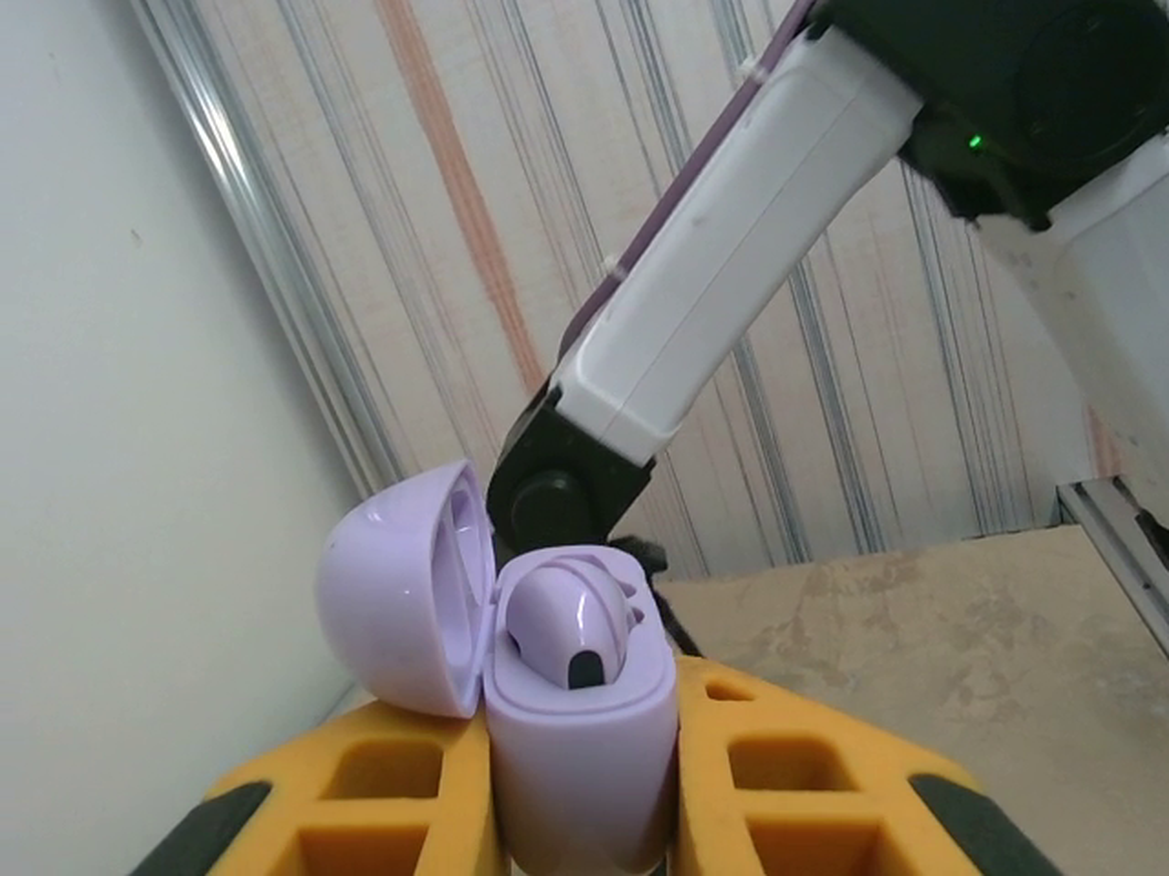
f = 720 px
How much is the distance from the small pink rounded plastic case located at (411, 597) to the purple earbud located at (570, 615) in metres?

0.016

I'd like to know the width of the purple earbud located at (570, 615). [metres]

0.012

